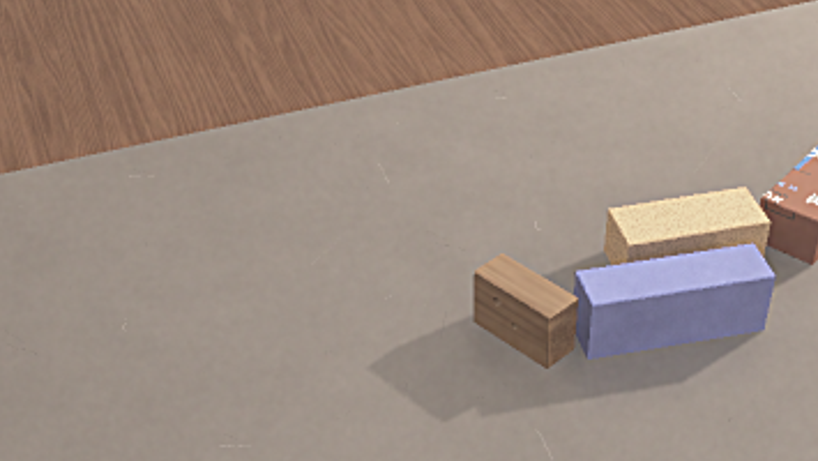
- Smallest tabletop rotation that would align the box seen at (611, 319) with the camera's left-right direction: 12°
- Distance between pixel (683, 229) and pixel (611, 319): 0.095 m
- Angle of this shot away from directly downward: 52°
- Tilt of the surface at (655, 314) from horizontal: 90°
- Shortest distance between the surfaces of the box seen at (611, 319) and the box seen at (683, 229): 0.027 m
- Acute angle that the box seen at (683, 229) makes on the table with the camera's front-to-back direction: 78°
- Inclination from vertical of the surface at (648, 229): 88°
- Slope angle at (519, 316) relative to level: 90°
